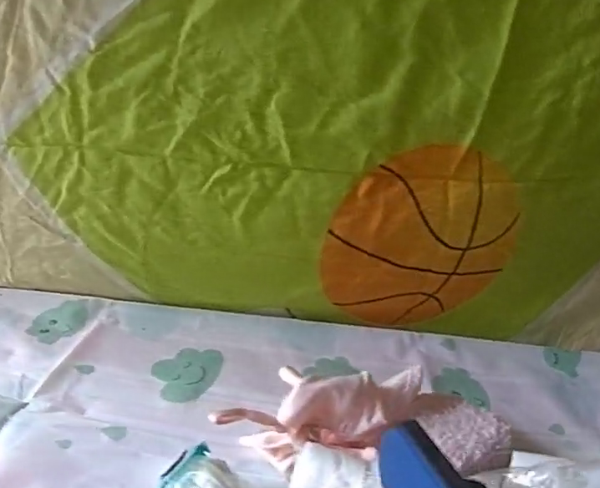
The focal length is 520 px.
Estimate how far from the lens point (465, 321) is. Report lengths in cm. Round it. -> The distance from the camera to point (465, 321) is 40 cm.
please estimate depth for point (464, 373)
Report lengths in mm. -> Relative to the camera, point (464, 373) sits at a depth of 364 mm.
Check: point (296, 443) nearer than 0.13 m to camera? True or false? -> False.
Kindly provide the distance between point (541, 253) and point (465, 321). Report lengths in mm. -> The distance from point (541, 253) to point (465, 321) is 85 mm.
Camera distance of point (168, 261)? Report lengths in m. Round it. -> The camera is separated from point (168, 261) by 0.37 m.
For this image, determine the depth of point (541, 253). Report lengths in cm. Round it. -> Point (541, 253) has a depth from the camera of 37 cm.
